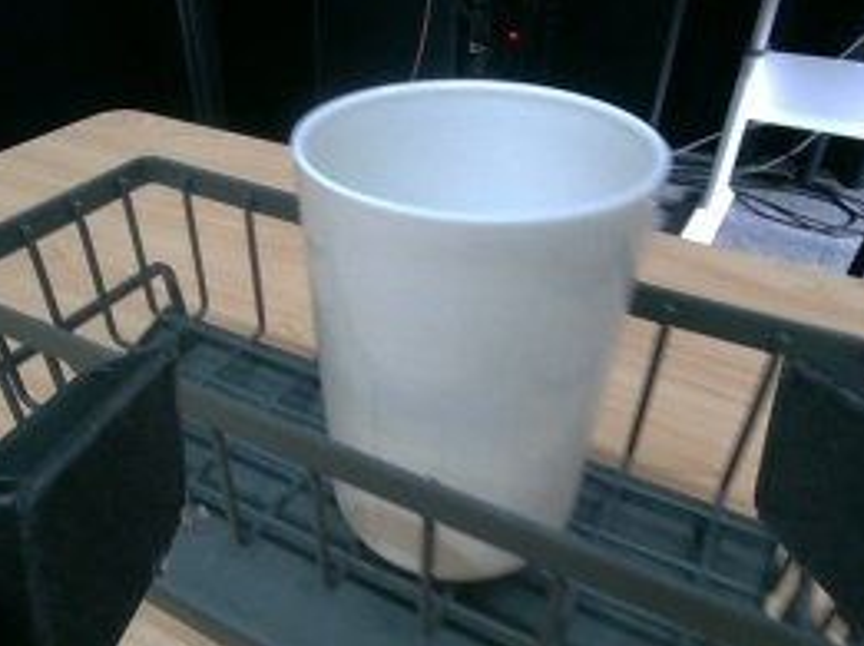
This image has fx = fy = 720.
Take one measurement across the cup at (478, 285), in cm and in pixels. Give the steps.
True span ≈ 6.3 cm
Opposite edges: (309, 237), (621, 327)
Apparent span = √((621 − 309)² + (327 − 237)²) = 325 px
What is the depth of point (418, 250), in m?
0.120
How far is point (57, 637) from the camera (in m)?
0.064
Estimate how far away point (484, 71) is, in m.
1.831
